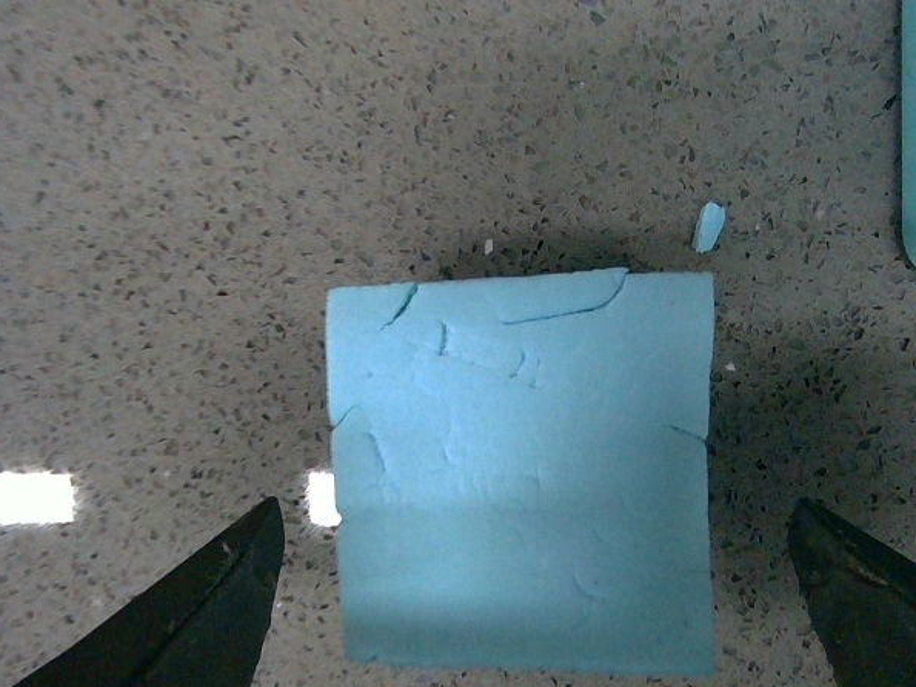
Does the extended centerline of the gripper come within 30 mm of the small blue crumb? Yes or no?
no
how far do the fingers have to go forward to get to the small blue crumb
56 mm more.
